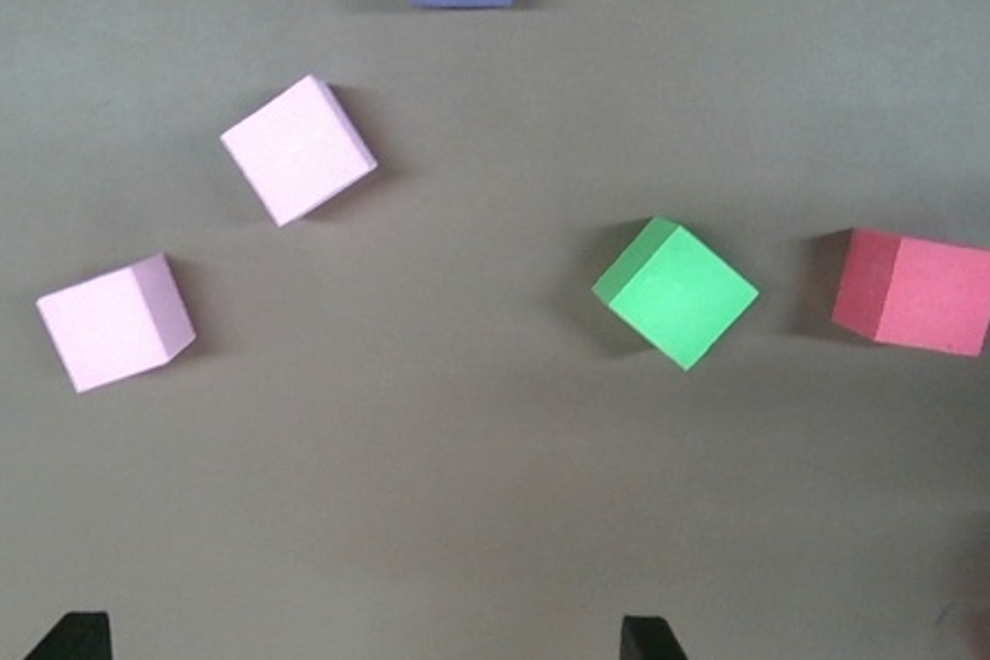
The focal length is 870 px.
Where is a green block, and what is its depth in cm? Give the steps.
Location: (676, 295)
Edges: (639, 332), (710, 250)
Size in pixels = sqrt((710 - 639)^2 + (332 - 250)^2) = 108 px
Real size: about 6.1 cm
Depth = focal length * real size / size in pixels = 870 * 6.1 / 108 = 49.1 cm
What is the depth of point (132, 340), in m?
0.507
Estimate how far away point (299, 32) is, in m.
0.523
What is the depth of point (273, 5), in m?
0.520
